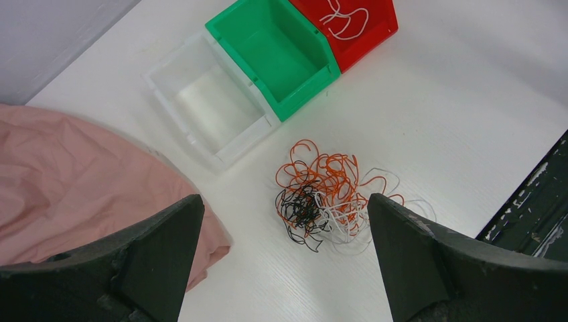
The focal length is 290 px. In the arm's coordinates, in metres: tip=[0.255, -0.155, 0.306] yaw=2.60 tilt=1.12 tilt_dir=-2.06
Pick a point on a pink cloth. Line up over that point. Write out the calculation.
Pink cloth: pixel (86, 184)
Where the gripper would land: (308, 219)
Gap right in the picture ~ -0.337 m
Gap up in the picture ~ 0.055 m
Picture right, in the arm's axes = (cos(yaw), sin(yaw)) = (cos(2.60), sin(2.60)) = (-0.857, 0.516)
Picture up, in the arm's axes = (-sin(yaw), cos(yaw)) = (-0.516, -0.857)
Move = gap right * picture right + gap up * picture up = -0.337 * (-0.857, 0.516) + 0.055 * (-0.516, -0.857) = (0.260, -0.221) m
Target = tip + move = (0.255, -0.155) + (0.260, -0.221) = (0.515, -0.376) m
Length of the move = sqrt(0.260**2 + (-0.221)**2) = 0.341 m
Lined up to begin with (within 0.02 m)? 0.341 >= 0.02, so no
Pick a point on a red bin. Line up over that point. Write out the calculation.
Red bin: pixel (356, 23)
Where the gripper would land: (308, 219)
Gap right in the picture ~ 0.089 m
Gap up in the picture ~ 0.327 m
Picture right, in the arm's axes = (cos(yaw), sin(yaw)) = (cos(2.60), sin(2.60)) = (-0.857, 0.516)
Picture up, in the arm's axes = (-sin(yaw), cos(yaw)) = (-0.516, -0.857)
Move = gap right * picture right + gap up * picture up = 0.089 * (-0.857, 0.516) + 0.327 * (-0.516, -0.857) = (-0.245, -0.234) m
Target = tip + move = (0.255, -0.155) + (-0.245, -0.234) = (0.010, -0.389) m
Length of the move = sqrt((-0.245)**2 + (-0.234)**2) = 0.339 m
Lined up to begin with (within 0.02 m)? 0.339 >= 0.02, so no
